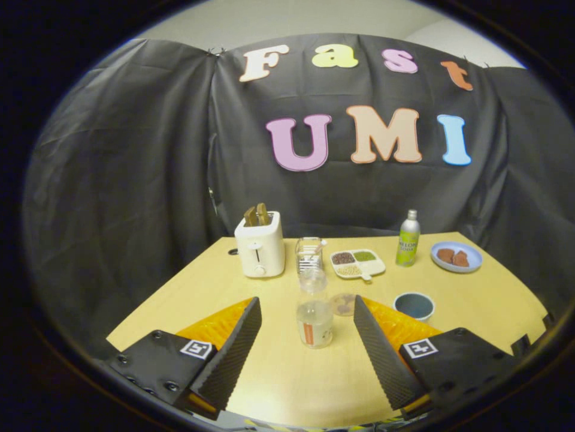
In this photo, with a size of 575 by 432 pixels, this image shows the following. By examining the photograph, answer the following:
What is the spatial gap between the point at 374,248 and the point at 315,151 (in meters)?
0.53

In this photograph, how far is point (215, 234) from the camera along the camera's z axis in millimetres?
947

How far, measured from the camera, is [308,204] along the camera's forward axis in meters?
0.88

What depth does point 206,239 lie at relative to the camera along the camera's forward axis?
893 millimetres

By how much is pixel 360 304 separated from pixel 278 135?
2.865ft

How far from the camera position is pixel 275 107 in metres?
0.80

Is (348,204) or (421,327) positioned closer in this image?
(421,327)

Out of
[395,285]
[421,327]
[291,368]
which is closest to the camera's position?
[421,327]

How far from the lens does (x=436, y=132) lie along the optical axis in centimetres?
63.8

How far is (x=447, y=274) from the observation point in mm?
391

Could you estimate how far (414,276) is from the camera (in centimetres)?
42.8

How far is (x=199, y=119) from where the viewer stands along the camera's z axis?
0.77 metres

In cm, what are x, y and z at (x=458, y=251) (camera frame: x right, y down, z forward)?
(56.3, 13.3, 45.9)

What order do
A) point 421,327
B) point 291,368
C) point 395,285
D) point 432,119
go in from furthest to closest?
1. point 432,119
2. point 395,285
3. point 291,368
4. point 421,327

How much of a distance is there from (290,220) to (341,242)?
0.979 feet

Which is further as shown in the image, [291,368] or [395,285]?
[395,285]

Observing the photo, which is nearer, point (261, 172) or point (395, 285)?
point (395, 285)

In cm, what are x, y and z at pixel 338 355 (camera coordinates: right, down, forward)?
(7.4, 26.5, 23.8)

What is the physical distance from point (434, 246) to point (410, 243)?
0.16 m

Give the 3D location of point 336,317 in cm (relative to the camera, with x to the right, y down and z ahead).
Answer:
(9.4, 23.9, 34.6)

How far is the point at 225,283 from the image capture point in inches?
20.51

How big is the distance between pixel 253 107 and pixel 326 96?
1.154 feet

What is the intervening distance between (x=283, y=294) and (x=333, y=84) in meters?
1.00
